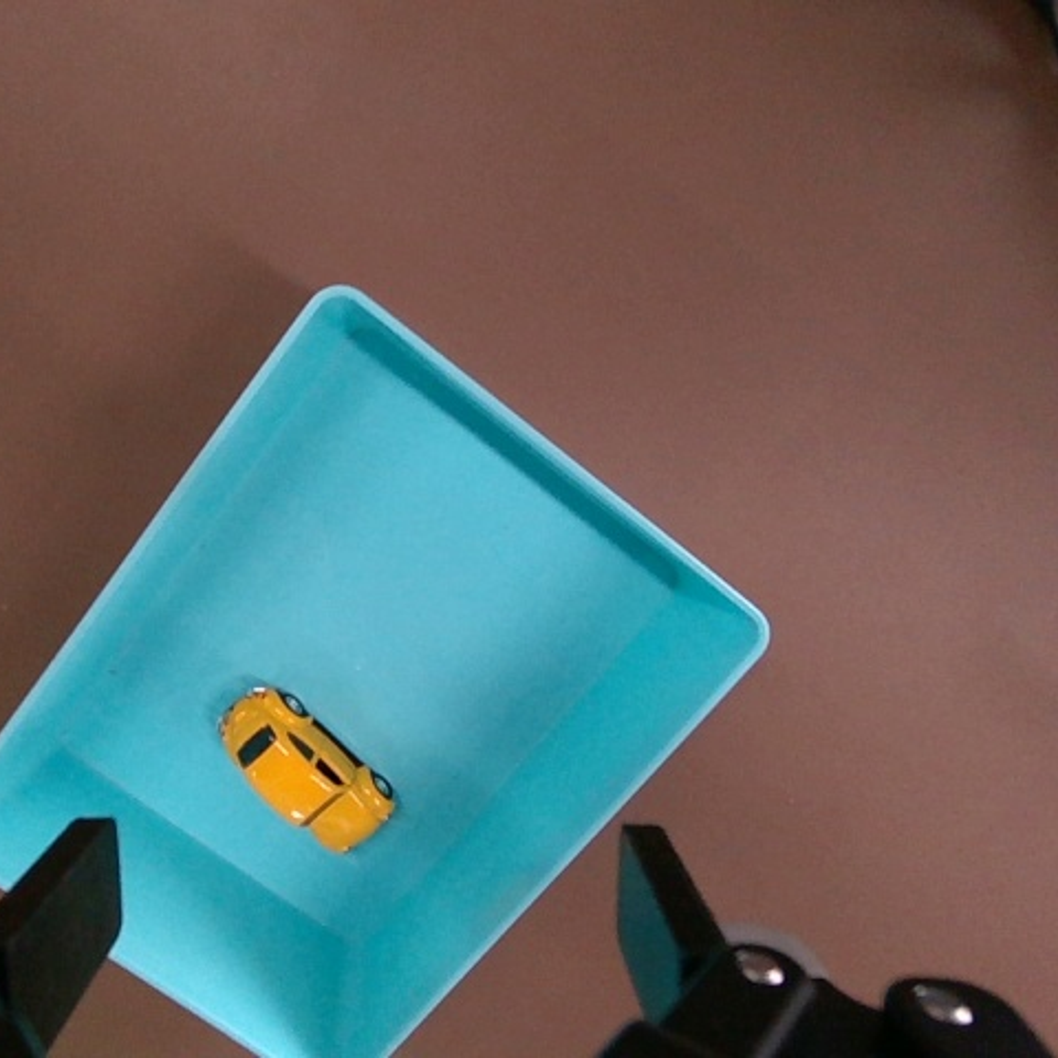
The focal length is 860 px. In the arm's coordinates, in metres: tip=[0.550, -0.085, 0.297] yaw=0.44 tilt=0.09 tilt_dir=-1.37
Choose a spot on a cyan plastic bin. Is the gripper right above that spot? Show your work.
Cyan plastic bin: at (375, 545)
Going straight down, the gripper lands at: (418, 530)
Offset right in the picture: about -0.024 m
Offset up in the picture: about -0.008 m
Picture right, in the arm's axes = (cos(yaw), sin(yaw)) = (cos(0.44), sin(0.44)) = (0.905, 0.426)
Picture up, in the arm's axes = (-sin(yaw), cos(yaw)) = (-0.426, 0.905)
Move = offset right * picture right + offset up * picture up = -0.024 * (0.905, 0.426) + (-0.008) * (-0.426, 0.905) = (-0.018, -0.017) m
Target = tip + move = (0.550, -0.085) + (-0.018, -0.017) = (0.532, -0.102) m
Length of the move = sqrt((-0.018)^2 + (-0.017)^2) = 0.025 m
Lined up (within 0.02 m)? 0.025 >= 0.02, so no
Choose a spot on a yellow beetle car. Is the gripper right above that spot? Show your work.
Yellow beetle car: at (292, 761)
Going straight down, the gripper lands at: (418, 530)
Offset right in the picture: about -0.070 m
Offset up in the picture: about -0.120 m
Picture right, in the arm's axes = (cos(yaw), sin(yaw)) = (cos(0.44), sin(0.44)) = (0.905, 0.426)
Picture up, in the arm's axes = (-sin(yaw), cos(yaw)) = (-0.426, 0.905)
Move = offset right * picture right + offset up * picture up = -0.070 * (0.905, 0.426) + (-0.120) * (-0.426, 0.905) = (-0.012, -0.138) m
Target = tip + move = (0.550, -0.085) + (-0.012, -0.138) = (0.538, -0.223) m
Length of the move = sqrt((-0.012)^2 + (-0.138)^2) = 0.139 m
Lined up (within 0.02 m)? 0.139 >= 0.02, so no
